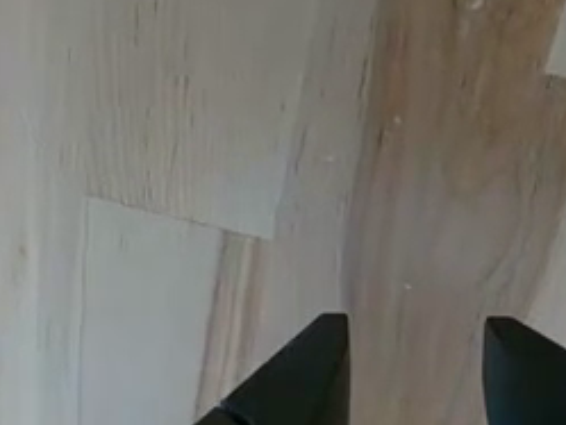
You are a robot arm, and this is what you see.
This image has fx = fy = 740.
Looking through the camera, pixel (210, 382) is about 17.8 centimeters away.
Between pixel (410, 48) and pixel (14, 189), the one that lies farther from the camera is pixel (14, 189).
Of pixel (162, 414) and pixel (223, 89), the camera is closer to pixel (223, 89).
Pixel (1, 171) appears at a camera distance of 17.1 centimeters.
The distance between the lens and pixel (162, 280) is 17.1 centimeters.
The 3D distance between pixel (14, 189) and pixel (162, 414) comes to 6.5 centimeters.
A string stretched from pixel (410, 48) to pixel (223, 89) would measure 3.9 centimeters.
